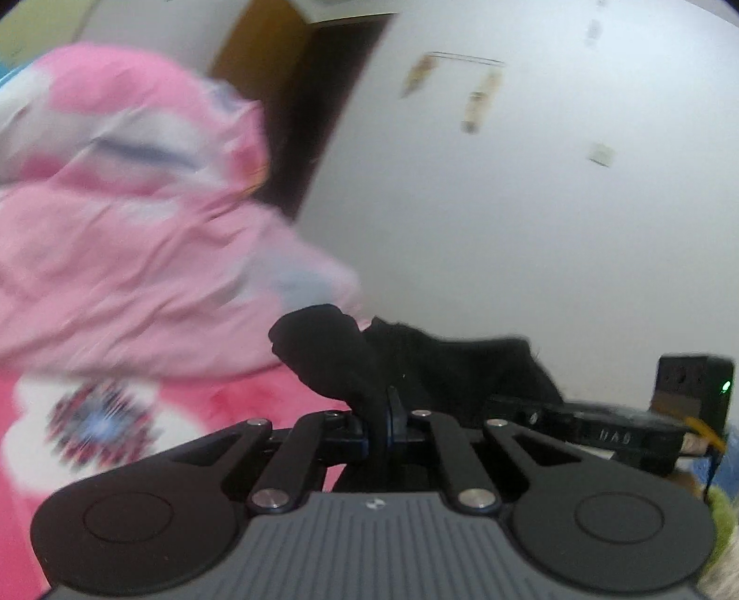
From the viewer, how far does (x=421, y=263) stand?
5.157 ft

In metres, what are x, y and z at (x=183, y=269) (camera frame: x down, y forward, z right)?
(-0.047, 0.460, -0.271)

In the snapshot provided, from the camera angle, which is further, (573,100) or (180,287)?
(573,100)

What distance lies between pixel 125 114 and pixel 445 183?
1335mm

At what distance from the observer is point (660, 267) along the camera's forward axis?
97.2cm

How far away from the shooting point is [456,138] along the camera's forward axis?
58.65 inches

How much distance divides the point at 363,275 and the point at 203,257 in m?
1.291

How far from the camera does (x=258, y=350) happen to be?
1.661ft

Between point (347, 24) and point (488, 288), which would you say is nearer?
point (488, 288)

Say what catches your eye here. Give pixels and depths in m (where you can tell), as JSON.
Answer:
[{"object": "black garment", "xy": [456, 365]}, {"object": "white wall", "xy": [512, 205], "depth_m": 1.336}]

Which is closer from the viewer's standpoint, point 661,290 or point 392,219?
point 661,290

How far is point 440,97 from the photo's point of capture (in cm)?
154.3

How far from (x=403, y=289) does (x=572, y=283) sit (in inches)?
29.93

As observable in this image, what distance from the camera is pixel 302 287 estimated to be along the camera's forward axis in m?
0.638

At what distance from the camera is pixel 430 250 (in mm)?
1550

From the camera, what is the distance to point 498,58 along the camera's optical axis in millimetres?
1356

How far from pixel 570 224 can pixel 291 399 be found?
1.228 m

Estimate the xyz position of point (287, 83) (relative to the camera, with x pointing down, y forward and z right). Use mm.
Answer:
(-1650, 2240, -620)
